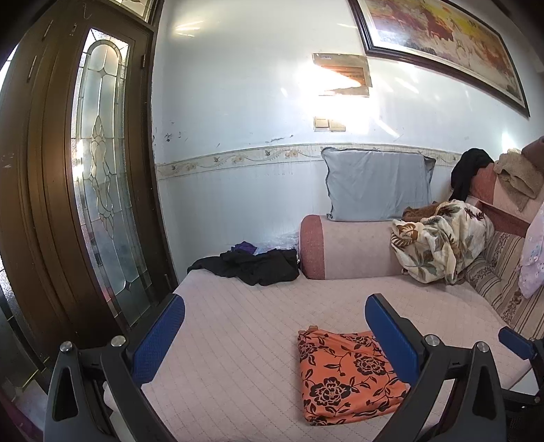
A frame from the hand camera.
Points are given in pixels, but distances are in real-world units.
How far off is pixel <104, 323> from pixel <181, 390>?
594 millimetres
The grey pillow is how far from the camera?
968 millimetres
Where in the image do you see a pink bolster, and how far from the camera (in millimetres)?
<347, 250>, 892 millimetres
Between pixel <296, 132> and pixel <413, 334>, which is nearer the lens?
pixel <413, 334>
